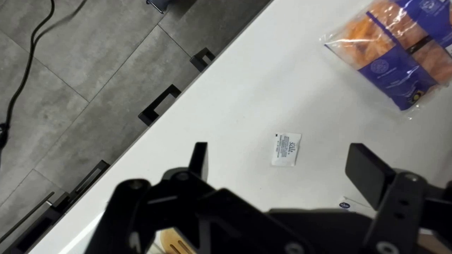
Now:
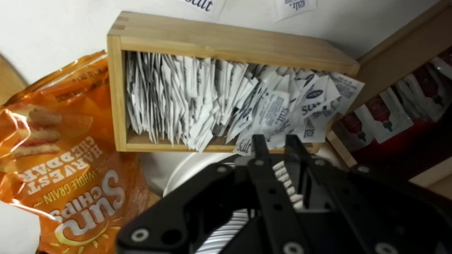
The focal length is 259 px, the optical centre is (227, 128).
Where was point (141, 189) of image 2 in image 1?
out of view
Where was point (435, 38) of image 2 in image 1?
out of view
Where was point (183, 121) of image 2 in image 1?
out of view
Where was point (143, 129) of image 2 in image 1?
out of view
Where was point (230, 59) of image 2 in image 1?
out of view
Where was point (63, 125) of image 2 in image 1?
out of view
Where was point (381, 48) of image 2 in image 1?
out of view
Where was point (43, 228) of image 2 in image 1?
out of view
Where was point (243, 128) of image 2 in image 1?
out of view
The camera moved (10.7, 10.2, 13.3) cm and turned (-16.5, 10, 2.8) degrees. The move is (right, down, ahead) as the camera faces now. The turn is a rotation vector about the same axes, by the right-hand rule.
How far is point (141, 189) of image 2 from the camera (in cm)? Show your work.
Match in image 1: out of view, so can't triangulate
Depth by eye ≈ 25.5 cm
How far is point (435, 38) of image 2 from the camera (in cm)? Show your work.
Match in image 1: out of view, so can't triangulate
Depth by eye ≈ 22.6 cm
